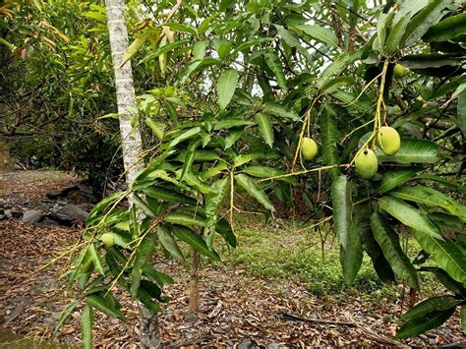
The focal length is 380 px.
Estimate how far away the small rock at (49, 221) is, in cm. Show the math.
Edges: (37, 223), (59, 225)
Physical size ~ 36.8 cm
Size in the image = sqrt((59 - 37)**2 + (225 - 223)**2) = 22 px
Depth = focal length * physical size / size in the image = 380 * 36.8 / 22 = 635.6 cm
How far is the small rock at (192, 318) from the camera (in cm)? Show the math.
Edges: (184, 318), (199, 318)
Physical size ~ 11.4 cm
Size in the image = 199 - 184 = 15 px
Depth = focal length * physical size / size in the image = 380 * 11.4 / 15 = 288.8 cm
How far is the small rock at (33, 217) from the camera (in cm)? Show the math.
Edges: (21, 216), (42, 216)
Physical size ~ 34.1 cm
Size in the image = 42 - 21 = 21 px
Depth = focal length * physical size / size in the image = 380 * 34.1 / 21 = 617.0 cm
